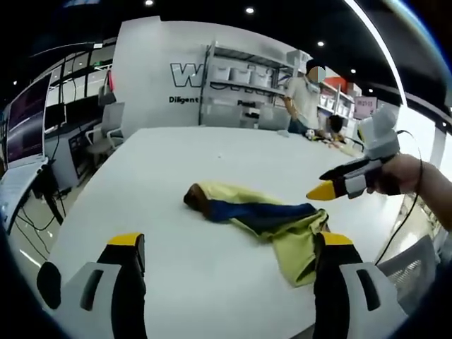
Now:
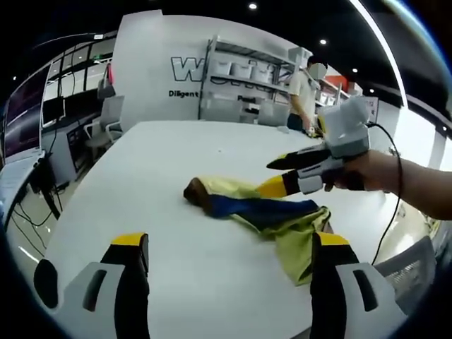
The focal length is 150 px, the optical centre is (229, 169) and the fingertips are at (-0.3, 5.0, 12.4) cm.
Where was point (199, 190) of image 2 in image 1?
[199, 195]
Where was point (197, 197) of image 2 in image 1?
[197, 202]
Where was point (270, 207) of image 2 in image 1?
[268, 211]
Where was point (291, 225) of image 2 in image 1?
[288, 228]
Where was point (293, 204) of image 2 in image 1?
[290, 208]
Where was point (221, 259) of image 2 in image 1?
[219, 262]
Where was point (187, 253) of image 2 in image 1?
[186, 256]
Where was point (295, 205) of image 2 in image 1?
[292, 208]
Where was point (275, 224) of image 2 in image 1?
[272, 227]
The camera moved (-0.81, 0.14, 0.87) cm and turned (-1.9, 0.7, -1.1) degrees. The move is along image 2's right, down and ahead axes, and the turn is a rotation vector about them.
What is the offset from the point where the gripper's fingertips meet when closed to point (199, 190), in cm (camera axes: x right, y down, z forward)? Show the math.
In image 1: (199, 195)
Lens distortion: small
Without the rotation = (199, 195) rotated by (1.9, -0.7, 1.1) degrees = (197, 189)
Disparity in x = 197 − 199 = -2 px, too small to triangulate
Depth ≈ 29.3 cm
Right of the camera = (x − centre x) × depth / focal length = (199 − 229) × 29.3 / 150 = -5.9 cm
Down from the camera = (y − centre y) × depth / focal length = (190 − 169) × 29.3 / 150 = 4.1 cm
Offset = (right, down, depth) − fingertips = (-5.9, 4.1, 29.3) − (-0.3, 5.0, 12.4) = (-5.6, -0.9, 16.9) cm
Between the fingers? no
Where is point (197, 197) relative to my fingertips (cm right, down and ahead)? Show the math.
In image 1: (197, 202)
Lens distortion: small
Without the rotation = (197, 202) rotated by (1.9, -0.7, 1.1) degrees = (195, 196)
Disparity in x = 195 − 197 = -2 px, too small to triangulate
Depth ≈ 29.9 cm
Right of the camera ≈ -6.6 cm
Down from the camera ≈ 5.8 cm
Offset = (right, down, depth) − fingertips = (-6.6, 5.8, 29.9) − (-0.3, 5.0, 12.4) = (-6.3, 0.8, 17.5) cm
Between the fingers? no
